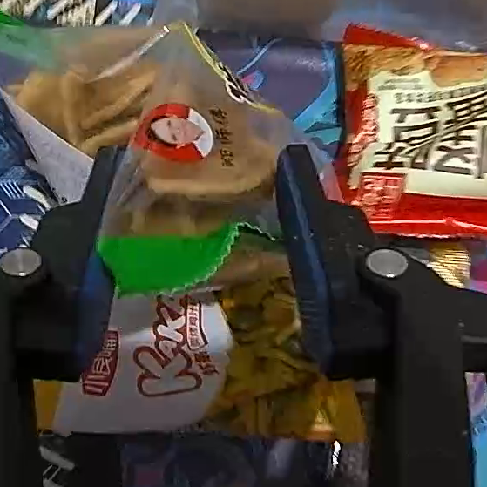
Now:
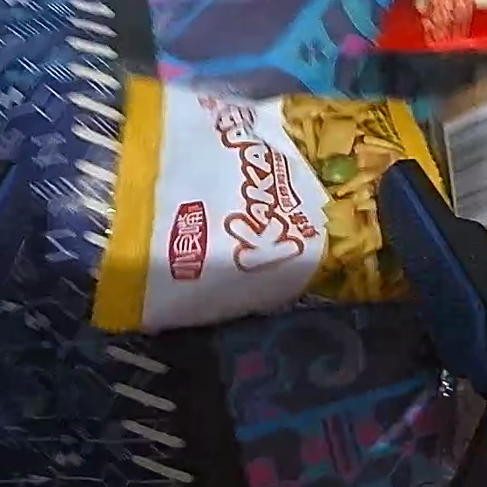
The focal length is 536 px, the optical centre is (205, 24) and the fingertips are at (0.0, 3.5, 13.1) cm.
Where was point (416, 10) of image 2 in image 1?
[349, 184]
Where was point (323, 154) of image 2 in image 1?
[234, 303]
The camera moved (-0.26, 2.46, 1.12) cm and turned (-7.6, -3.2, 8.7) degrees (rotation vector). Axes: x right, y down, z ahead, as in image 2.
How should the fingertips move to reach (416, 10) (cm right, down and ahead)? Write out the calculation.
Match in image 1: (349, 184)
Lens distortion: too large to triangulate
Estimated depth: about 14.4 cm
Right of the camera: about 6.0 cm
Down from the camera: about -0.4 cm
Offset = (right, down, depth) - fingertips = (6.0, -0.4, 14.4) - (0.0, 3.5, 13.1) = (6.0, -3.9, 1.3) cm
Would closing now pinch that exact spot? no
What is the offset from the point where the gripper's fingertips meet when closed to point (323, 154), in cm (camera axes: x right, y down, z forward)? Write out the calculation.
Match in image 1: (234, 303)
Lens distortion: too large to triangulate
Estimated depth: about 13.1 cm
Right of the camera: about 3.0 cm
Down from the camera: about 3.3 cm
Offset = (right, down, depth) - fingertips = (3.0, 3.3, 13.1) - (0.0, 3.5, 13.1) = (3.0, -0.2, 0.0) cm
Would closing now pinch that exact spot? maybe
